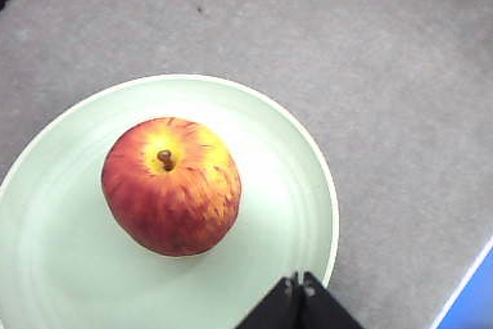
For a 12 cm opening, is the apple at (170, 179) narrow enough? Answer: Yes.
